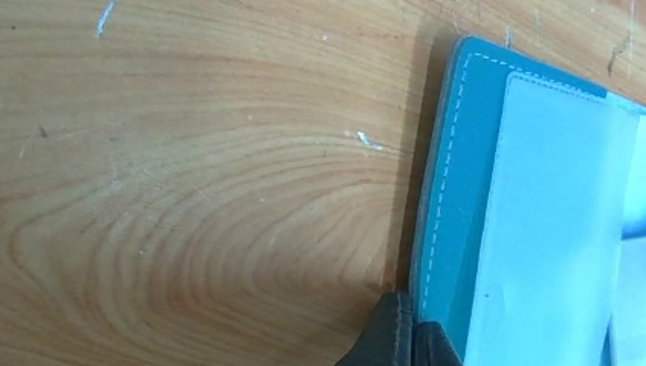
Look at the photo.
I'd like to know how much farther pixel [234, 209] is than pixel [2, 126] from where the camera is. 0.8 inches
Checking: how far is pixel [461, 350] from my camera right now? 6.0 inches
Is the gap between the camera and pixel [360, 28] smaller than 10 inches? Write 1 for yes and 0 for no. 1
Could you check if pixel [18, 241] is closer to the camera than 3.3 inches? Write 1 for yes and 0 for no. 0
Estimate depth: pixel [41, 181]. 4.3 inches
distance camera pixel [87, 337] 4.5 inches
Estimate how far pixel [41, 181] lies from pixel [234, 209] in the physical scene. 1.3 inches
